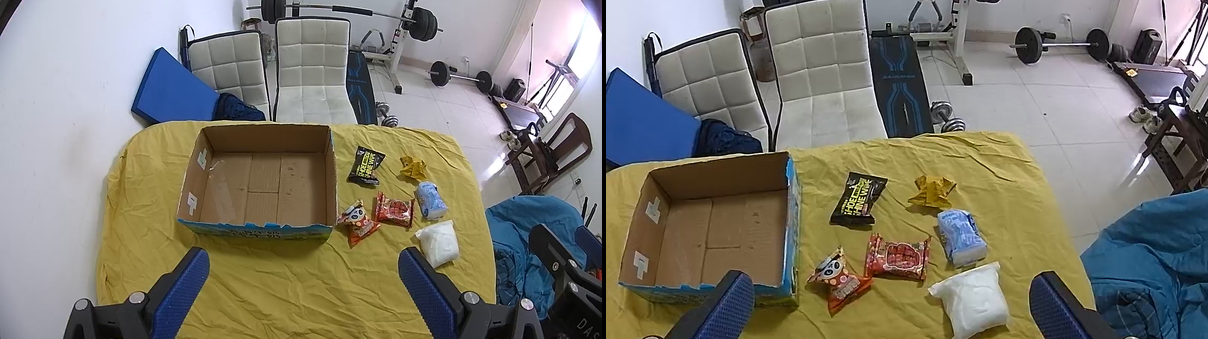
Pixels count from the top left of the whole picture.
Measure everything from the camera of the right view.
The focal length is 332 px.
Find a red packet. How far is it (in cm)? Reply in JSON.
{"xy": [897, 255], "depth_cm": 57.2}
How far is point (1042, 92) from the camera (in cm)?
207.2
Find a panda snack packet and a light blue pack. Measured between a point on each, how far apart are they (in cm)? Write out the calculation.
Panda snack packet: at (841, 278), depth ≈ 52.9 cm
Light blue pack: at (961, 236), depth ≈ 57.3 cm
Offset across the image ≈ 21.8 cm
Depth offset = 57.3 - 52.9 = 4.4 cm
Straight-line distance = √(offset across the image² + depth offset²) = √(21.8² + 4.4²) = 22.2 cm
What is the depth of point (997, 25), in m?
2.312
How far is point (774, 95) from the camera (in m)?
1.339
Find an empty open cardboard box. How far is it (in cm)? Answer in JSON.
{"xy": [717, 233], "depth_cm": 58.6}
